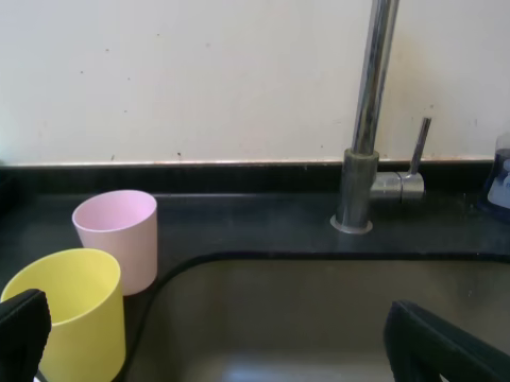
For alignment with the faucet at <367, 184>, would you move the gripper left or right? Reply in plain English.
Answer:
In this image, the faucet at <367, 184> sits on the gripper's right.
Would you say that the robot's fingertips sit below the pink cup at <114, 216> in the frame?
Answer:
Yes.
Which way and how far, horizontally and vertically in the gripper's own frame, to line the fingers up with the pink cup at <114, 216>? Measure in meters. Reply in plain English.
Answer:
To line the gripper up with the pink cup at <114, 216> in its own frame, it should move 0.110 meters to the left and 0.111 meters down.
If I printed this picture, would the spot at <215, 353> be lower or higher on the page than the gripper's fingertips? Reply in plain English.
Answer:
In the picture, the spot at <215, 353> appears lower than the gripper's fingertips.
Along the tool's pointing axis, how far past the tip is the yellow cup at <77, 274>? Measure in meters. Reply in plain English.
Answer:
Depth-wise, along the approach, the yellow cup at <77, 274> lies in front of the fingers by 0.128 meters.
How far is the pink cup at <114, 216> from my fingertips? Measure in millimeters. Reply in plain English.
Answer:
The gap from the gripper tips to the pink cup at <114, 216> is around 270 millimeters.
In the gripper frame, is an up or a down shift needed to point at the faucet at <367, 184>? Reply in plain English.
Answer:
To aim directly at the faucet at <367, 184>, the end effector must shift, in its own frame, down.
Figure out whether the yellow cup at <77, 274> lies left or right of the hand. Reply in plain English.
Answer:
Relative to the end effector, the yellow cup at <77, 274> falls on the left.
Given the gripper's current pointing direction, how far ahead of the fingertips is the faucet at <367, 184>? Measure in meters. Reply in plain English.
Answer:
The forward distance from the fingertips along the approach axis to the faucet at <367, 184> is 0.273 meters.
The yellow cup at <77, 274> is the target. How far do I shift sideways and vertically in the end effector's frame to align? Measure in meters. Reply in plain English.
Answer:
The alignment correction needed for the yellow cup at <77, 274> in the gripper's own frame is 0.112 meters to the left and 0.105 meters down.
